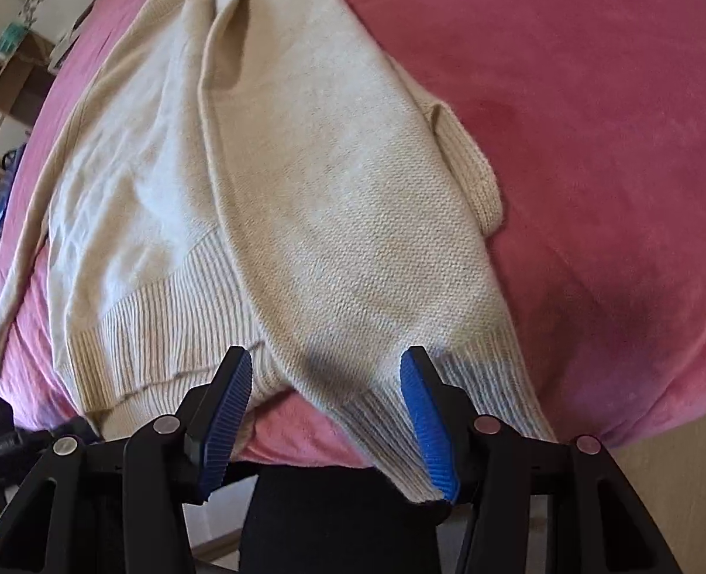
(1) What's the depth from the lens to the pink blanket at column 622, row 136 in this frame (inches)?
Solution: 4.3 in
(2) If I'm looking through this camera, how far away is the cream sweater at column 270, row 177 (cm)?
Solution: 16.7 cm
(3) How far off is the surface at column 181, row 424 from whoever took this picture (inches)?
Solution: 3.0 in
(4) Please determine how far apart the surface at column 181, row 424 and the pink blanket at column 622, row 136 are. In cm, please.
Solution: 18.6 cm
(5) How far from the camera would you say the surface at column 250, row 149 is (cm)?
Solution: 17.7 cm
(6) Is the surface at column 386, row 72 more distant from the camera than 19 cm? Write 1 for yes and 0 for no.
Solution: 0
